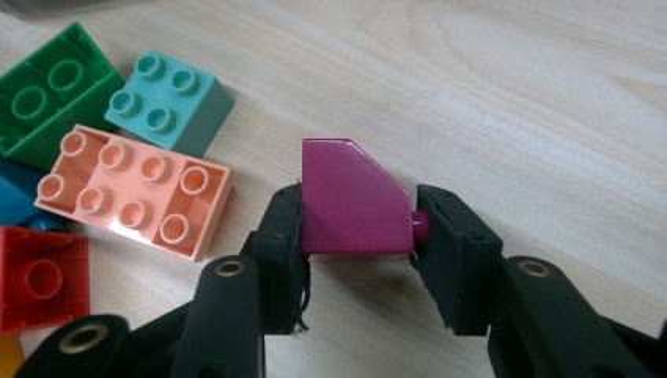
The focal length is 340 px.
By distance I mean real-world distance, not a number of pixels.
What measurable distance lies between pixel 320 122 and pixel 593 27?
0.113m

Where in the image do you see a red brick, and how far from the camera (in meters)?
(38, 276), 0.113 meters

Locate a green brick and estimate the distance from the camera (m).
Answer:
[49,88], 0.134 m

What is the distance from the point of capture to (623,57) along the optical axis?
12.8cm

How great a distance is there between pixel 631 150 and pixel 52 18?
25.4cm

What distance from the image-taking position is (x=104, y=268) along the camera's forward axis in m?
0.128

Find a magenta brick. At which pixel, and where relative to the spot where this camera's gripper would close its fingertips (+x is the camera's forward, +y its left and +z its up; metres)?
(354, 196), offset (-0.022, 0.003, 0.005)

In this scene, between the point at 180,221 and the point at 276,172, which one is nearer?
the point at 180,221

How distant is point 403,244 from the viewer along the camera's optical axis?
87mm

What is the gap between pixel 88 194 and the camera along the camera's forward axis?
0.370 feet

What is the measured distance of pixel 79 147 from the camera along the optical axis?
0.121 m

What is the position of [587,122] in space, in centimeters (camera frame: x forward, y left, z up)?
(12.3, -9.2, 2.4)

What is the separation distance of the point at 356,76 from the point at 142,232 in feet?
0.317

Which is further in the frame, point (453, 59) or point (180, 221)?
point (453, 59)

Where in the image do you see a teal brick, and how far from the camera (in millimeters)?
(169, 98), 122 millimeters

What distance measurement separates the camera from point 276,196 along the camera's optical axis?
93mm

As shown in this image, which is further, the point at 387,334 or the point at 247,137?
the point at 247,137

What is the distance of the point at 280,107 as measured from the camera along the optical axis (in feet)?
0.452

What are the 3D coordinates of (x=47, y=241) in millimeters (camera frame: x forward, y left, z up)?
(117, 99, -18)

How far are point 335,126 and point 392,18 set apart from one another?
5.4 cm

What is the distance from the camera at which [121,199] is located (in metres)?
0.113

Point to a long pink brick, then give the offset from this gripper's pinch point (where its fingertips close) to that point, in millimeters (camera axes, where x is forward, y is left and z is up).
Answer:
(134, 189), offset (1, 75, 6)
